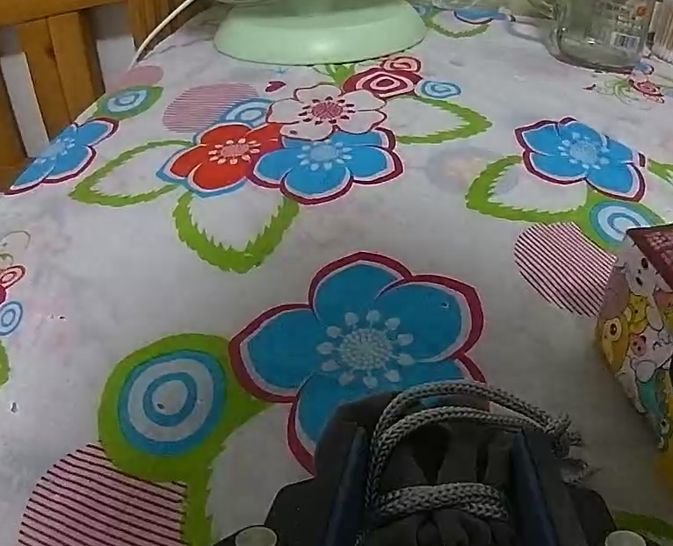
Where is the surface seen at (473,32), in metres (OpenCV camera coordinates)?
(0.110, -0.208, 0.422)

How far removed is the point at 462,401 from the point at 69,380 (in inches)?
5.24

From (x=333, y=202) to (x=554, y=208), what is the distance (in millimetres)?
100

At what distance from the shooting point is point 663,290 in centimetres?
12.6

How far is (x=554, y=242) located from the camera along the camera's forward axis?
0.213 metres

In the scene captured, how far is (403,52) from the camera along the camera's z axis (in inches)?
14.94

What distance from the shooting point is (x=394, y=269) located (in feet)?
0.669

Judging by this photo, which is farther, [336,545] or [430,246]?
[430,246]

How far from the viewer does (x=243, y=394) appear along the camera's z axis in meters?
0.165

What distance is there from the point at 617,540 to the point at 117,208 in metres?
0.240

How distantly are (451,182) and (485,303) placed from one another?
0.261 ft

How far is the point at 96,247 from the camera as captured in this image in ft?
0.729

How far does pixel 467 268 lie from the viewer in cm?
20.3

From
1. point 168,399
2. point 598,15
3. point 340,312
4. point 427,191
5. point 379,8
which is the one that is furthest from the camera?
point 379,8

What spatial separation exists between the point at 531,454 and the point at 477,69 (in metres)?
0.319

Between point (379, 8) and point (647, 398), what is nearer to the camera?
point (647, 398)

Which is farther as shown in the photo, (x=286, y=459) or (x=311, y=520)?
(x=286, y=459)

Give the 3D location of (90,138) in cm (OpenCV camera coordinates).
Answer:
(-15.1, -8.1, 29.8)

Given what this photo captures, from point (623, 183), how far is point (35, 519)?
29.1cm

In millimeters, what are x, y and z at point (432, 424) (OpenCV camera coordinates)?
(21, 34, 116)

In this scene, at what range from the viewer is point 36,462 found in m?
0.147

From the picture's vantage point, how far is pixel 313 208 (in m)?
0.235

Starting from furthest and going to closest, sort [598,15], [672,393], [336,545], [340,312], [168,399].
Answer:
[598,15], [340,312], [168,399], [672,393], [336,545]
